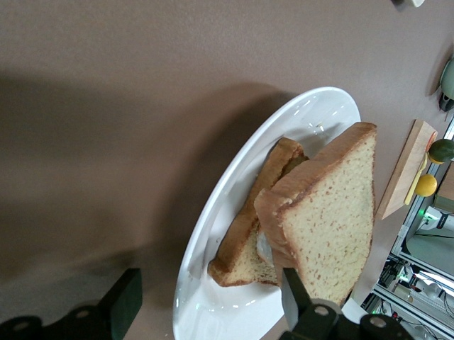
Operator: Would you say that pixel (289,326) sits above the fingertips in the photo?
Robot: Nope
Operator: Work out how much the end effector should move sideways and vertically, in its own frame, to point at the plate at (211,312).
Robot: Left: 0.1 in and down: 1.8 in
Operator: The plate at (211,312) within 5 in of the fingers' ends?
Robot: Yep
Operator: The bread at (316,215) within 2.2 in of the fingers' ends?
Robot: Nope
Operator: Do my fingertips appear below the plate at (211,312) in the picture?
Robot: Nope
